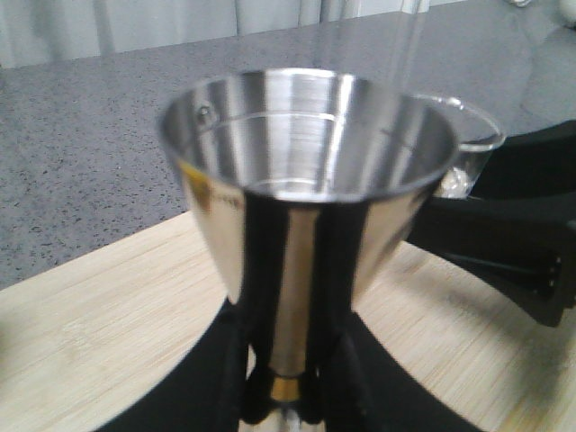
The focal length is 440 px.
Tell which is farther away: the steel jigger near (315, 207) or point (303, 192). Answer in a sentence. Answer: The more distant is point (303, 192).
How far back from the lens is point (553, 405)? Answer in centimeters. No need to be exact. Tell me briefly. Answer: Looks like 19 cm.
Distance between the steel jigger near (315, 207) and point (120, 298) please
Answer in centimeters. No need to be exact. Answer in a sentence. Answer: That's roughly 18 cm.
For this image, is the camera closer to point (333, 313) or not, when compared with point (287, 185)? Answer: Yes
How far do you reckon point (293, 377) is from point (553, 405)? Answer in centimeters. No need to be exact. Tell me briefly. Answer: ~16 cm
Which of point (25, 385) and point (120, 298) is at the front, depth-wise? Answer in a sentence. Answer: Point (25, 385) is the nearer one.
